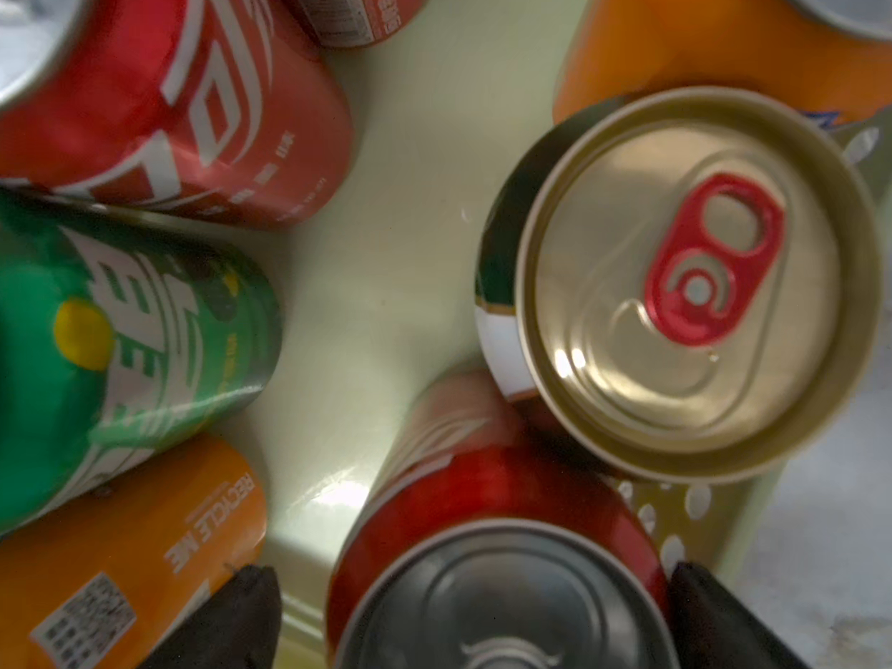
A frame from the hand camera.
Q: How far is it from the fingertips to the red cola can at pixel (x=500, y=637)? I need it in m. No need to be exact. Return JSON.
A: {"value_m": 0.02}
